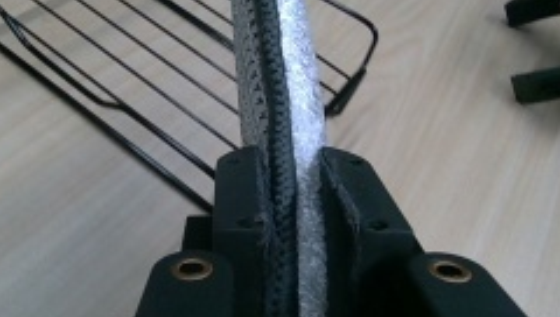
Q1. Is there a rack in view? Write 1 for yes and 0 for no.
A1. 1

Q2. Kindly provide the distance between point <542, 213> and point <491, 54>. I need it in mm.
A2. Looks like 149 millimetres.

Q3. How far away from the viewer does point <318, 210> sit in mm?
A3. It's roughly 95 millimetres from the lens.

